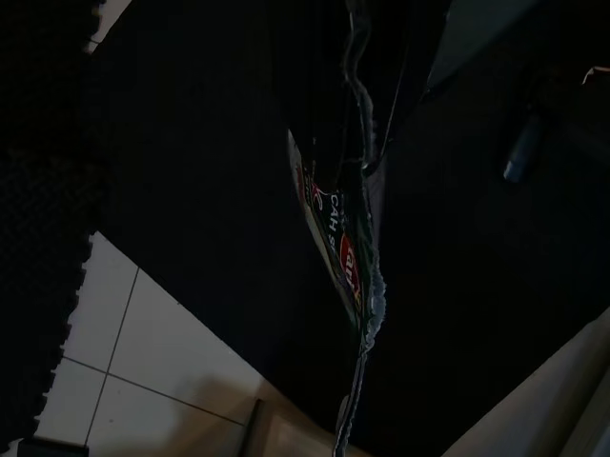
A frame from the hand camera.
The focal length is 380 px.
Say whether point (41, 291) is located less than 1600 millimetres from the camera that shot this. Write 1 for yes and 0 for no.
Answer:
1
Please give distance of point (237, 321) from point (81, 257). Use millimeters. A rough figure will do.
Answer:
Around 316 millimetres.
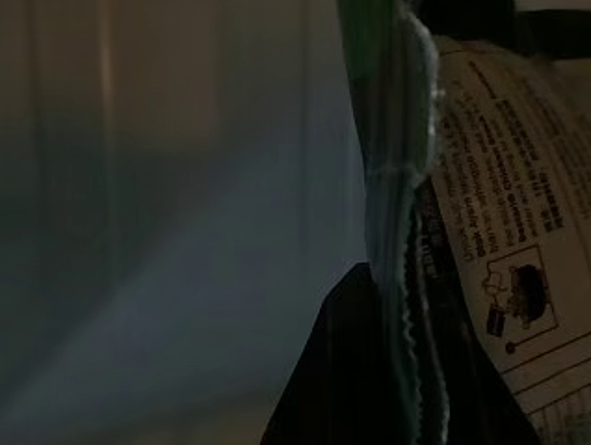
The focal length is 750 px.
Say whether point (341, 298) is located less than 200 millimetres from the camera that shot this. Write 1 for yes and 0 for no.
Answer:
1
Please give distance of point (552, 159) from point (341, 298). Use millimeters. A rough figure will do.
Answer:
Around 56 millimetres.
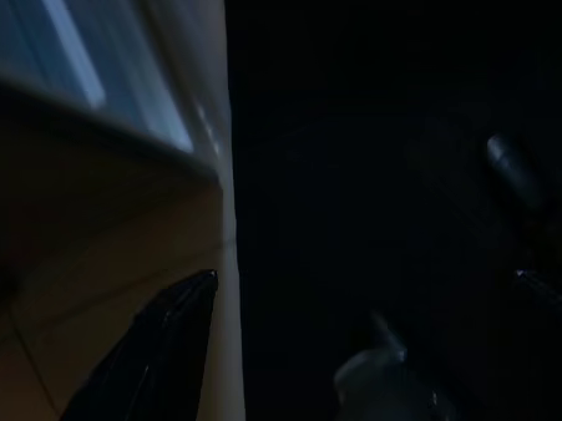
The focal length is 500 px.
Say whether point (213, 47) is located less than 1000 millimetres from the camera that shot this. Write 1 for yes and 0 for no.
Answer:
1
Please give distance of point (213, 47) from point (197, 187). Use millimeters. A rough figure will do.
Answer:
Around 186 millimetres.
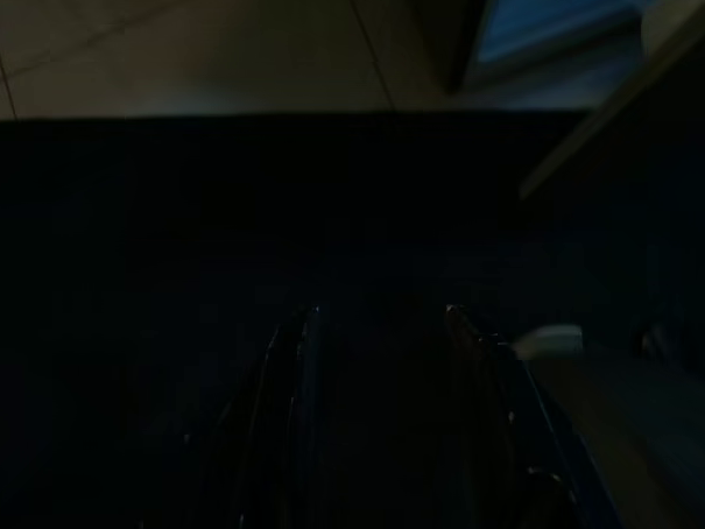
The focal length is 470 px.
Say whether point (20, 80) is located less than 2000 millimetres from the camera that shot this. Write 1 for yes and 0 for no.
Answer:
1
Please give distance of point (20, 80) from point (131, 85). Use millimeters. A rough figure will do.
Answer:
Around 209 millimetres.
